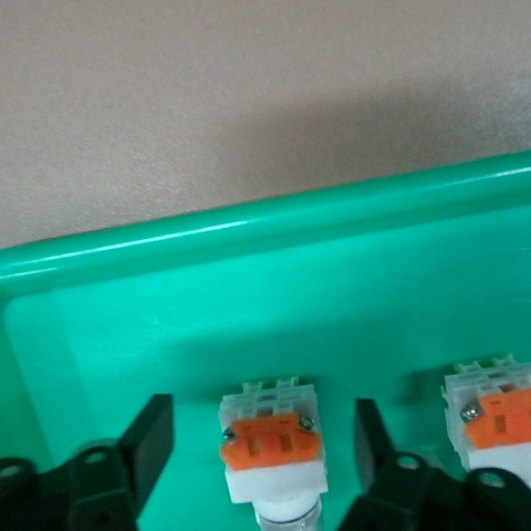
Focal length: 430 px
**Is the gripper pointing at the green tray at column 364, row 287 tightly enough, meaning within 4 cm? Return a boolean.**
false

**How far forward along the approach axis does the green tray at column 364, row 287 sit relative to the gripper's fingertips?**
~11 mm

